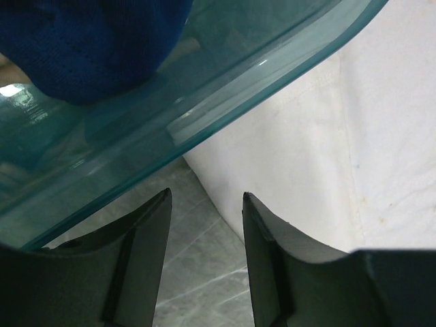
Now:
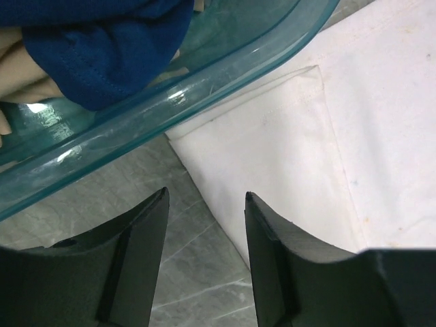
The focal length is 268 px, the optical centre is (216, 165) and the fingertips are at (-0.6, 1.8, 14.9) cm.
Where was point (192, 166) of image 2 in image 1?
[197, 166]
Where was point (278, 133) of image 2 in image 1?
[290, 123]
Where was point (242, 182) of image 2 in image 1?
[248, 178]
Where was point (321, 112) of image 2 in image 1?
[334, 98]
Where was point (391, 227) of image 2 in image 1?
[384, 204]
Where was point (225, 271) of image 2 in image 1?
[230, 262]
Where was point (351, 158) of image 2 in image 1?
[357, 143]
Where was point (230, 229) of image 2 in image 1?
[235, 222]
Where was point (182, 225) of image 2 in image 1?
[187, 224]
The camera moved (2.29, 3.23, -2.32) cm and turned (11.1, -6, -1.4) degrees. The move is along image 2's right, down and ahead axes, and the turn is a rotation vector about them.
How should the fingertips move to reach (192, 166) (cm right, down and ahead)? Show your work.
In image 1: (197, 166)
Lens distortion: small
Without the rotation = (197, 166) rotated by (-11.1, 6, 1.4) degrees = (224, 218)
Shift in y = 218 - 166 = 52 px
Pixels from centre = 218 - 165 = 53 px
Depth = (focal length * move down - pixels from centre * move ahead) / shift = (268 * 3.23 - 53 * (-2.32)) / 52 = (865.64 - (-122.96)) / 52 = 988.6 / 52 = 19.0 cm
Right of the camera = (x - centre x) * depth / focal length = (192 - 216) * 19.0 / 268 = -1.7 cm
Down from the camera = (y - centre y) * depth / focal length = (166 - 165) * 19.0 / 268 = 0.1 cm
Offset = (right, down, depth) - fingertips = (-1.7, 0.1, 19.0) - (-0.6, 1.8, 14.9) = (-1.1, -1.7, 4.1) cm
Is that point where the fingertips would close? no
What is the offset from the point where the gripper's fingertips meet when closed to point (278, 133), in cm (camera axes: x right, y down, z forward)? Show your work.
In image 1: (290, 123)
Lens distortion: small
Without the rotation = (290, 123) rotated by (-11.1, 6, 1.4) degrees = (321, 177)
Shift in y = 177 - 133 = 44 px
Pixels from centre = 177 - 165 = 12 px
Depth = (focal length * move down - pixels from centre * move ahead) / shift = (268 * 3.23 - 12 * (-2.32)) / 44 = (865.64 - (-27.84)) / 44 = 893.48 / 44 = 20.3 cm
Right of the camera = (x - centre x) * depth / focal length = (278 - 216) * 20.3 / 268 = 4.7 cm
Down from the camera = (y - centre y) * depth / focal length = (133 - 165) * 20.3 / 268 = -2.4 cm
Offset = (right, down, depth) - fingertips = (4.7, -2.4, 20.3) - (-0.6, 1.8, 14.9) = (5.3, -4.2, 5.4) cm
Is that point where the fingertips would close? no
